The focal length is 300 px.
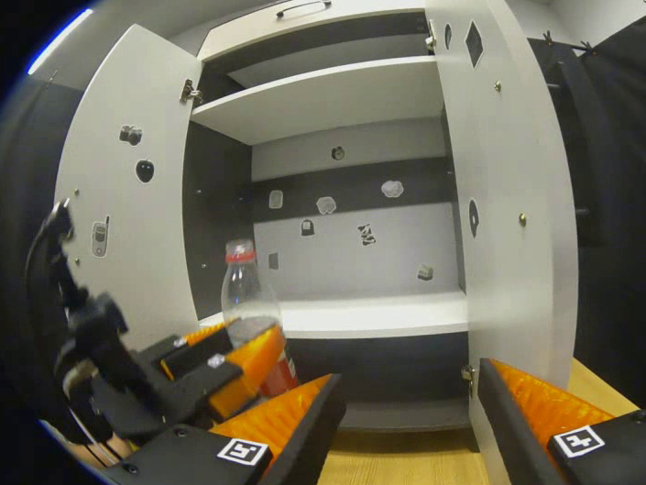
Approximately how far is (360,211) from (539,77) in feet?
2.233

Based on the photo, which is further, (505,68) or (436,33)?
(436,33)

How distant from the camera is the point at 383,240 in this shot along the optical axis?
0.775 metres

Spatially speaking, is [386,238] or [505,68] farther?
[386,238]

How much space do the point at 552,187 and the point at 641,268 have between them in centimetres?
105.7

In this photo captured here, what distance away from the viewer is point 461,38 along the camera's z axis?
20.4 centimetres

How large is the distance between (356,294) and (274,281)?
262 millimetres

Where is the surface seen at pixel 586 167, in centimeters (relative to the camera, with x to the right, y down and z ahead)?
(90.6, -32.3, 69.4)

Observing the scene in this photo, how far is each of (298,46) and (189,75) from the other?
24.8cm

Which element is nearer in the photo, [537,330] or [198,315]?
[537,330]

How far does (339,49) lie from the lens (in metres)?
0.538

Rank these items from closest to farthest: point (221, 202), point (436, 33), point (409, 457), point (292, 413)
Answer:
point (292, 413)
point (436, 33)
point (409, 457)
point (221, 202)

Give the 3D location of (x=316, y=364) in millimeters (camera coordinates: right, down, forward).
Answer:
(-35, 381, 759)

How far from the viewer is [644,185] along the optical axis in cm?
51.8

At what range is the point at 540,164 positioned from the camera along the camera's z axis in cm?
11.5

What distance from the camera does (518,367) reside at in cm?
16.1

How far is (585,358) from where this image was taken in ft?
2.241

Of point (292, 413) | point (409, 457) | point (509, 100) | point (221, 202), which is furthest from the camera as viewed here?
point (221, 202)

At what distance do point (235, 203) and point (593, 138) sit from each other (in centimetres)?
124.5

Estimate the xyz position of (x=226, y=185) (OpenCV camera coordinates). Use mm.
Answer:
(-253, -161, 717)

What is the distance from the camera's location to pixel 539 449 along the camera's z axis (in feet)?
0.157

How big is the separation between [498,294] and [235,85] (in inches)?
32.21

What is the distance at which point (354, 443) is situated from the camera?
559mm
